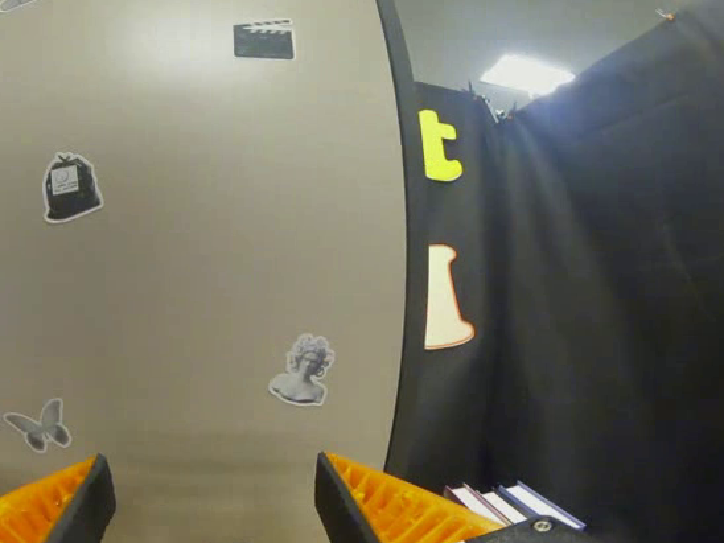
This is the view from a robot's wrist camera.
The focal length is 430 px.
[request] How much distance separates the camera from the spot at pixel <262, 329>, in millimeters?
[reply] 261
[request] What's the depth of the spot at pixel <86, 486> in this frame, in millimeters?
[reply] 100
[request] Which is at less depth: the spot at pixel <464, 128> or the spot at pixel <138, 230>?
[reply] spot at pixel <138, 230>
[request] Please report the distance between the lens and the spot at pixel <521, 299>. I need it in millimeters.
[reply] 984
